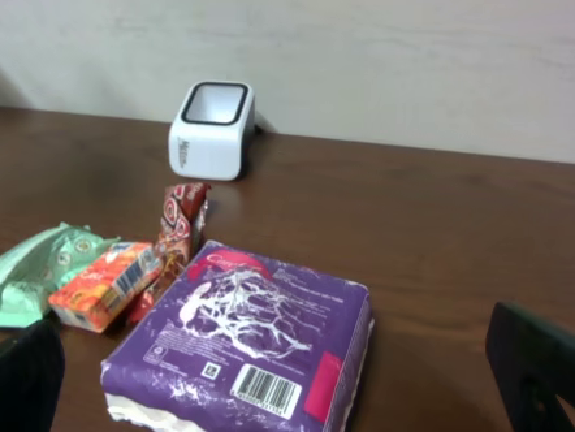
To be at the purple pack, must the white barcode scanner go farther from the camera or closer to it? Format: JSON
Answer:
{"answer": "closer"}
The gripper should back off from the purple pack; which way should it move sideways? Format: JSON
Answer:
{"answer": "right"}
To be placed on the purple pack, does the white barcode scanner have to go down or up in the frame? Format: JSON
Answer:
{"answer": "down"}
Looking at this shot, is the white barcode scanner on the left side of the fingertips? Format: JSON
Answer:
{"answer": true}
